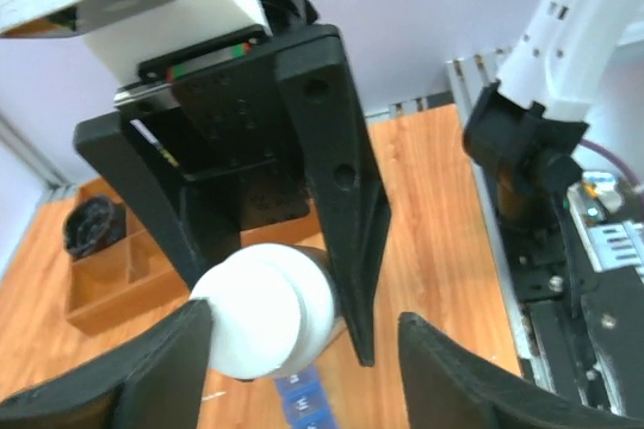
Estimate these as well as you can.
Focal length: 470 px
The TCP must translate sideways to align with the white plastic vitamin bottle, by 1.1 centimeters left.
